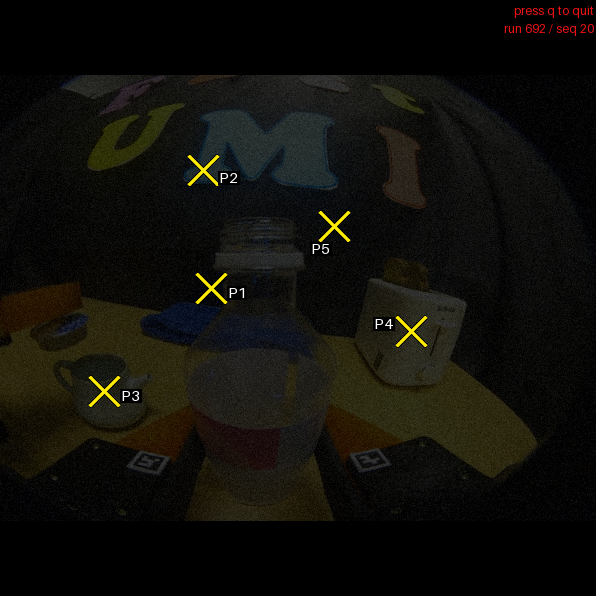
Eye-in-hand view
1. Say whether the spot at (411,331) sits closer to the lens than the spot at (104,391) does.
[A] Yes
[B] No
B
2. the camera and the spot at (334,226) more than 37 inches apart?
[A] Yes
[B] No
B
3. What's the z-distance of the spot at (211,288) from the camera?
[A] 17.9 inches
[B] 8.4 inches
A
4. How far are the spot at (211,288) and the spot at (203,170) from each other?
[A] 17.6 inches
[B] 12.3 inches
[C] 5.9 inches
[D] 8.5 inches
B
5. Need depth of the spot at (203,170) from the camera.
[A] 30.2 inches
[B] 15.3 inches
B
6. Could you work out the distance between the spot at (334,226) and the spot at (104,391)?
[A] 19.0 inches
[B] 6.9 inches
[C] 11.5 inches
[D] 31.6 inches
A
